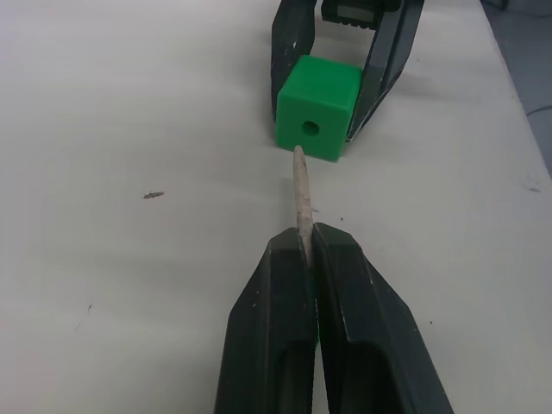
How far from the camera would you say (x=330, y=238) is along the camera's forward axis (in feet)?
0.267

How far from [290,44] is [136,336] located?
129 mm

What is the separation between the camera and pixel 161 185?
135 millimetres

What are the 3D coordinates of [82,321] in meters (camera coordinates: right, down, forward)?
(-0.061, 0.036, 0.106)

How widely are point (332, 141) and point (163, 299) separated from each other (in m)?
0.087

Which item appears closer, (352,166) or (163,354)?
(163,354)

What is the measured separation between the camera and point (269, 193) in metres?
0.134

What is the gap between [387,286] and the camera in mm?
69

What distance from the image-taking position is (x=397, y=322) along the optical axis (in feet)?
0.207

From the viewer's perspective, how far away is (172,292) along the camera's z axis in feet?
0.362

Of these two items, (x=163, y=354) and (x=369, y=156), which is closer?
(x=163, y=354)

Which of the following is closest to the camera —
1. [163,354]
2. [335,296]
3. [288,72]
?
[335,296]

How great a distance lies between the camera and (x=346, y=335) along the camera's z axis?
2.31 inches

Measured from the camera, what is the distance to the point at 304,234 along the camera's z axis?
3.80 inches

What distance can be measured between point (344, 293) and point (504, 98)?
178 millimetres

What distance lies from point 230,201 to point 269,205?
0.049 feet

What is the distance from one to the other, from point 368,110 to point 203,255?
3.41 inches

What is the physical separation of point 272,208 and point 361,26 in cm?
10.3

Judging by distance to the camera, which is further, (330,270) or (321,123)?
(321,123)

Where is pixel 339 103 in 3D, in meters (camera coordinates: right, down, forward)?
(0.024, -0.039, 0.128)

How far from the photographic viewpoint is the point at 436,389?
54 millimetres

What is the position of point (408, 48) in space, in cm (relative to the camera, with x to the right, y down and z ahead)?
(5.3, -6.3, 13.4)

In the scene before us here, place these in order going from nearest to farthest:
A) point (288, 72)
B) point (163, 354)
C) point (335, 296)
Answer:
point (335, 296) → point (163, 354) → point (288, 72)
